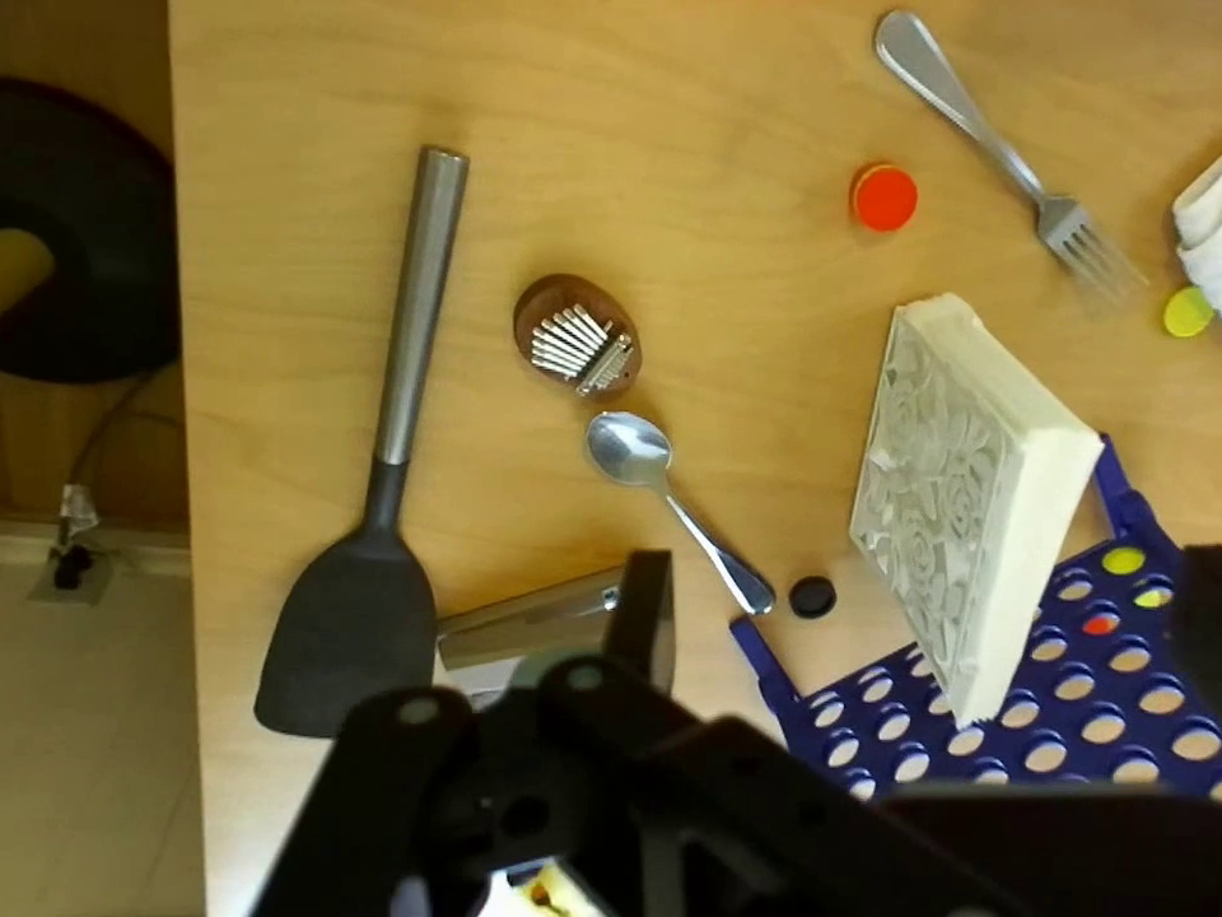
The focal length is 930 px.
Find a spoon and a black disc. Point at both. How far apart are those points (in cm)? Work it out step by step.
Spoon: pixel (630, 450), depth ~ 51.8 cm
Black disc: pixel (49, 170), depth ~ 104.9 cm
Gap across the image ~ 79.0 cm
Depth gap = 104.9 - 51.8 = 53.1 cm
Straight-line distance = sqrt(gap across the image**2 + depth gap**2) = sqrt(79.0**2 + 53.1**2) = 95.2 cm
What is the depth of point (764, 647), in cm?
62.9
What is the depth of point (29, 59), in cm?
103.3
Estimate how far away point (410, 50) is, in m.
0.415
